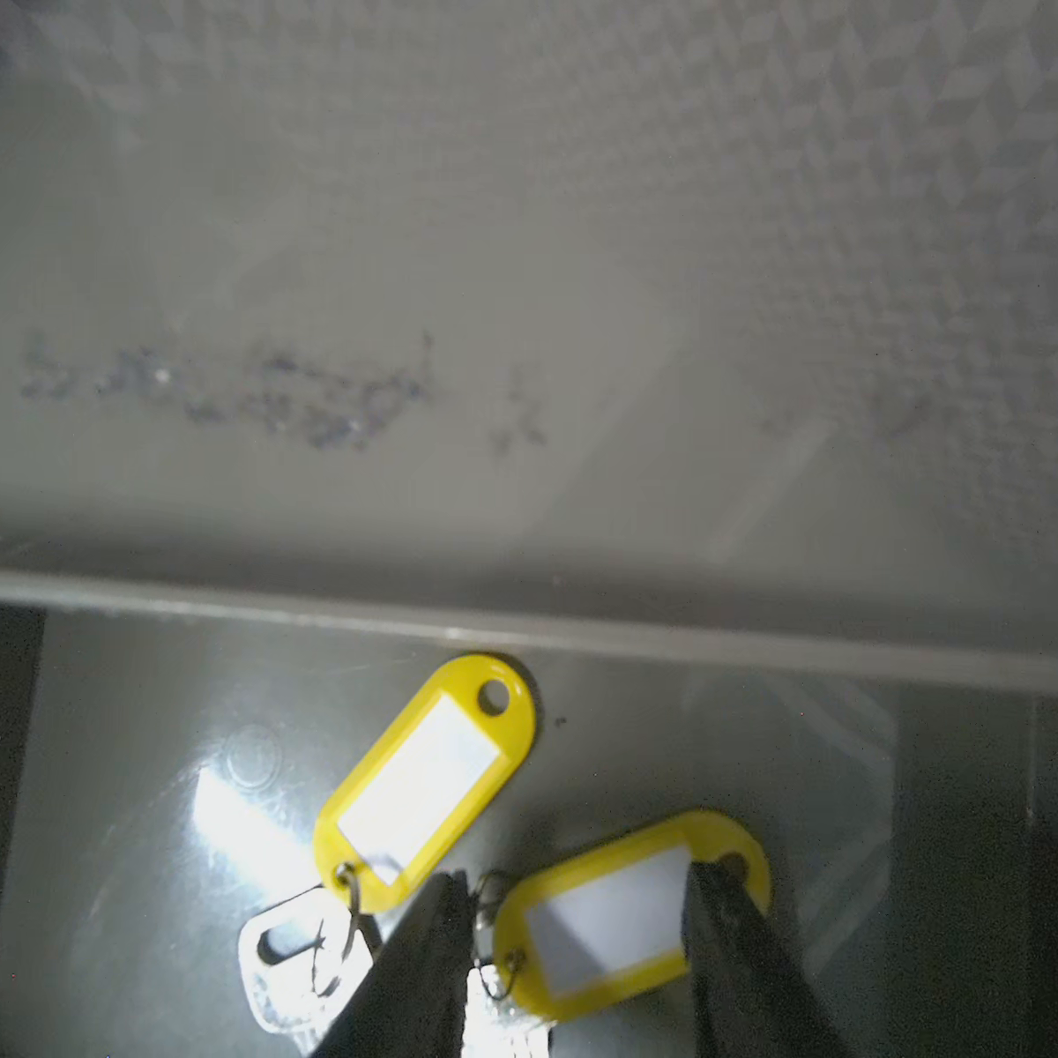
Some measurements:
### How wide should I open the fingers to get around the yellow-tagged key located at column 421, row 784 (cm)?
2.2 cm.

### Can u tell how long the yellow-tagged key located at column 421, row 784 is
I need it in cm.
5.0 cm.

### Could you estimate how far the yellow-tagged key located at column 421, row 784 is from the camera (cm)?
10.8 cm.

